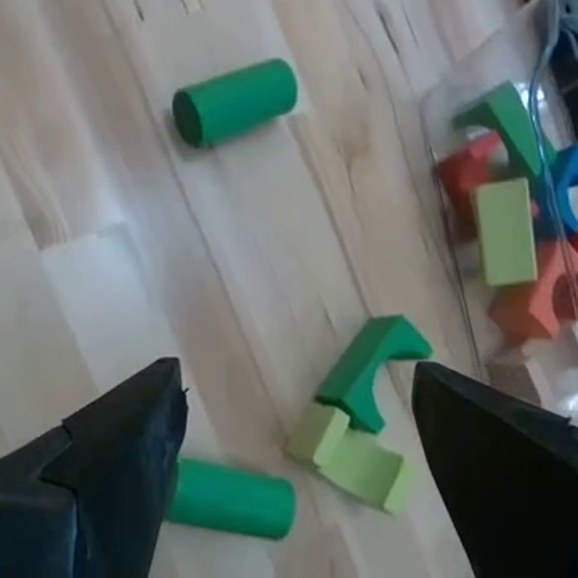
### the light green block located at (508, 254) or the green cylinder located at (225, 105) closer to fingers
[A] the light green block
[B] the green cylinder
[B]

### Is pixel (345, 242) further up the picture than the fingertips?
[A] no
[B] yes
[B]

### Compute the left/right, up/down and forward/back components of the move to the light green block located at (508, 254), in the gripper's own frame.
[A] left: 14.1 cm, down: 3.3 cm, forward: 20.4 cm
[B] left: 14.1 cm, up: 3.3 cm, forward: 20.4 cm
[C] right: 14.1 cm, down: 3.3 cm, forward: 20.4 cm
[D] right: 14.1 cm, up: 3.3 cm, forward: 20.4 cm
[C]

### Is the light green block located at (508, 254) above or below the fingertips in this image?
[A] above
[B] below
[A]

